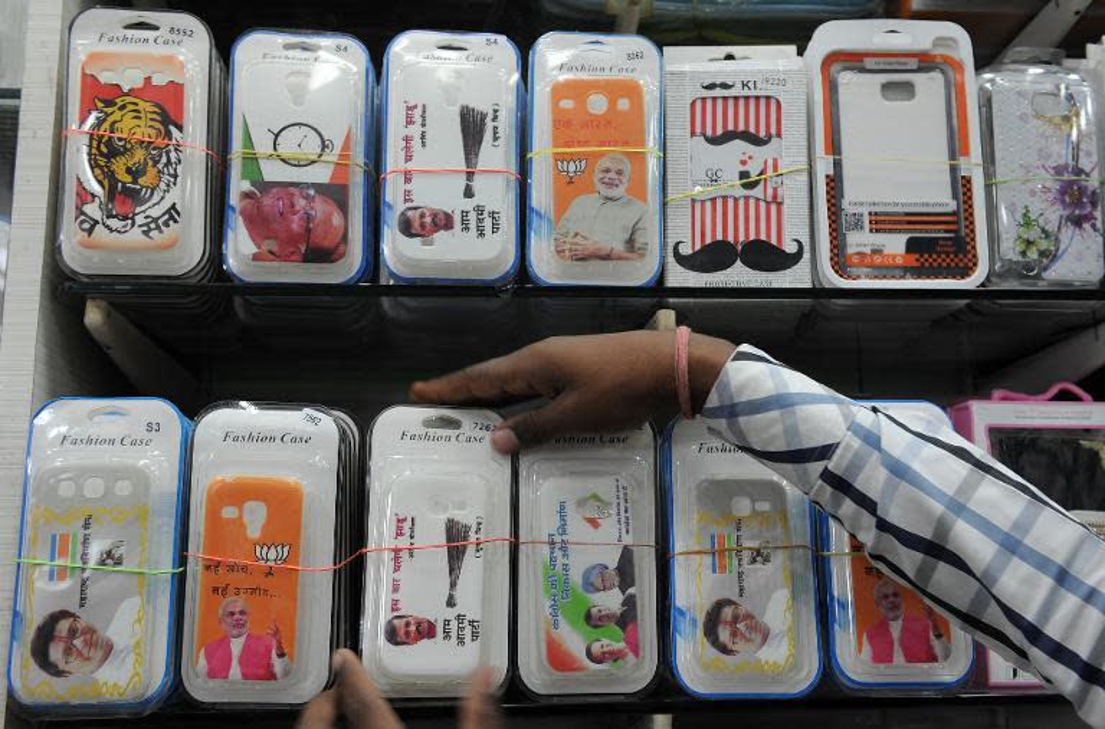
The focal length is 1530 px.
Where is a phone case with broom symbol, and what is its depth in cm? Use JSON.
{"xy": [436, 551], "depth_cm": 93.0}
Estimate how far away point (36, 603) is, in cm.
90.9
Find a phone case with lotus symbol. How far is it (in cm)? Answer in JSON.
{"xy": [251, 555], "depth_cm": 92.2}
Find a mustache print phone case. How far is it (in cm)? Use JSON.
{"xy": [734, 168], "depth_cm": 100.9}
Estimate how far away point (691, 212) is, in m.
1.003
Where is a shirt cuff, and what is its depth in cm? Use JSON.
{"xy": [777, 416], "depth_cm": 89.2}
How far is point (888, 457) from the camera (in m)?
0.874
